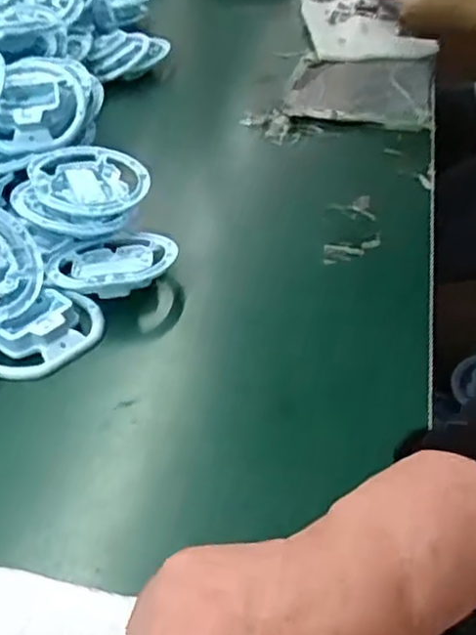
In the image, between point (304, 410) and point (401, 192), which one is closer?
point (304, 410)

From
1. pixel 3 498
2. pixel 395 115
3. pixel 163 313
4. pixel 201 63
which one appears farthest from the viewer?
pixel 201 63

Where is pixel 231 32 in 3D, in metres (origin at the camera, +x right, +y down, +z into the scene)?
(-0.015, -0.441, 1.189)

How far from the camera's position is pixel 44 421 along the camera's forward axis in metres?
0.475

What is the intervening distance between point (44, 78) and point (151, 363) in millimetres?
338

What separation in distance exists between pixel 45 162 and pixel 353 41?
47.6 cm

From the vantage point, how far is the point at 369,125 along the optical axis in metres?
0.806

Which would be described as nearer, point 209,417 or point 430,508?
point 430,508

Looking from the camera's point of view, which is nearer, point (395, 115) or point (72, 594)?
point (72, 594)

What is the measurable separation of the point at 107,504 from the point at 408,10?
61.5 centimetres

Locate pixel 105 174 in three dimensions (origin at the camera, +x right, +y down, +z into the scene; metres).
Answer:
(-0.123, -0.129, 0.664)

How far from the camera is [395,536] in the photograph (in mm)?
267

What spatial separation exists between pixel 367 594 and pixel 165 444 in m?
0.225

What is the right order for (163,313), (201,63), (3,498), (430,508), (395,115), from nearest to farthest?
1. (430,508)
2. (3,498)
3. (163,313)
4. (395,115)
5. (201,63)

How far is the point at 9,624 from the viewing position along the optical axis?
1.102ft

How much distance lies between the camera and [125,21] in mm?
1109

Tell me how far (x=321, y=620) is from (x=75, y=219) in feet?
1.471

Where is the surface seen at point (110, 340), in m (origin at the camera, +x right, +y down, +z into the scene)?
(-0.101, 0.019, 0.557)

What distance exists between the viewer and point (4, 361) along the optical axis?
20.58 inches

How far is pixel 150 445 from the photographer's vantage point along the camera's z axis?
0.449 m

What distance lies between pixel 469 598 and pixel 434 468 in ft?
0.179

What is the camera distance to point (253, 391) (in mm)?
499

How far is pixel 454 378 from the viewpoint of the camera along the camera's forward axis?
3.225 feet
